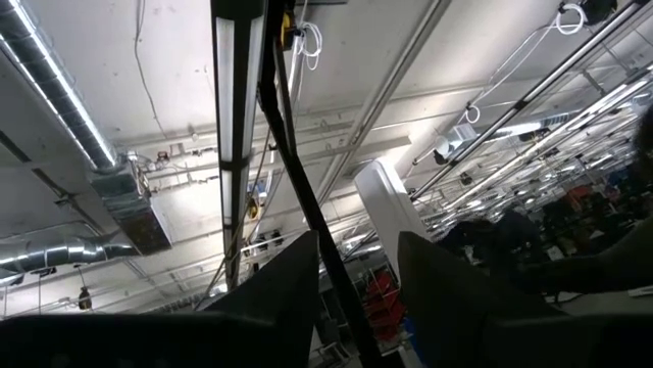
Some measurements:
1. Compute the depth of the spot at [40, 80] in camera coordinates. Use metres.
1.619
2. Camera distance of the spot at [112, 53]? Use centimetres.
183.1
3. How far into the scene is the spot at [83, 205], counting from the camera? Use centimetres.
294.9
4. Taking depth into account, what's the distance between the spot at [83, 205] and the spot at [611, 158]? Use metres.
6.955
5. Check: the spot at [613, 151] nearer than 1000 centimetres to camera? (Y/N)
Y
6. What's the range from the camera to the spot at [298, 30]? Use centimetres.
219.6
